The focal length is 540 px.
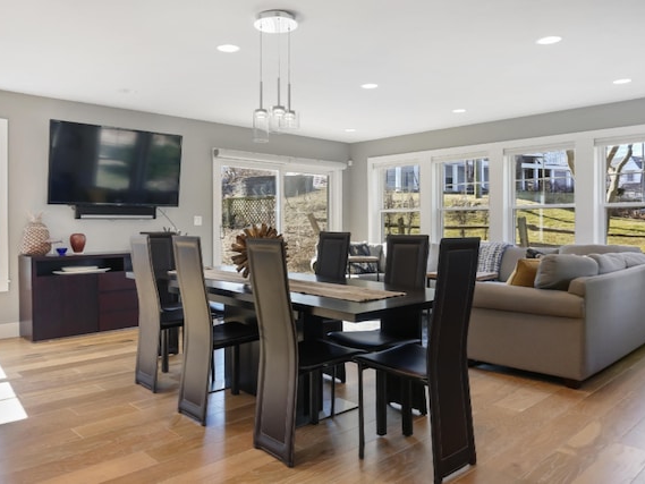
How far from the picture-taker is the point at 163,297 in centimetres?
431

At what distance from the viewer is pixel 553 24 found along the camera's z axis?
11.7 feet

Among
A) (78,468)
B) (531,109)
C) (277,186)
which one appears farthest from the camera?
(277,186)

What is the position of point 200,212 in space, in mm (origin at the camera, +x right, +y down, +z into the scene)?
(-1507, -363, 6594)

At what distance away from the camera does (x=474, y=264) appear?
230cm

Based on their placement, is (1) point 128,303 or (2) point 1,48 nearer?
(2) point 1,48

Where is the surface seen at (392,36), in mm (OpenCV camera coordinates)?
(492, -1437, 3774)

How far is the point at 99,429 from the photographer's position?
113 inches

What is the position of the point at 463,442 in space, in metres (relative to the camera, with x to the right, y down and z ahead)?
(0.62, 0.88, 2.38)

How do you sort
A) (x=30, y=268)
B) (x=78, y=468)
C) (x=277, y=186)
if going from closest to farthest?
(x=78, y=468)
(x=30, y=268)
(x=277, y=186)

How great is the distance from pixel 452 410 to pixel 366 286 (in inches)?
40.6

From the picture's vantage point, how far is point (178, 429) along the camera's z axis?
9.36ft

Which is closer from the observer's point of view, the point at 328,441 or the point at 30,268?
the point at 328,441

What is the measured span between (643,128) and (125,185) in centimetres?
554

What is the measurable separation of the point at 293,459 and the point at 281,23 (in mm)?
2568

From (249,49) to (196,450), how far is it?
2.80 m

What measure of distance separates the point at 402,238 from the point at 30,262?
360 cm

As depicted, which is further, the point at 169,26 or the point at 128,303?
the point at 128,303

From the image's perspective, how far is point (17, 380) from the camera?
148 inches

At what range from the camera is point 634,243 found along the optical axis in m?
5.95

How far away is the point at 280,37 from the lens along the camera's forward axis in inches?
148

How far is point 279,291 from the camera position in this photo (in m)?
2.41

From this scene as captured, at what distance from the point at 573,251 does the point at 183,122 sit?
15.2 feet
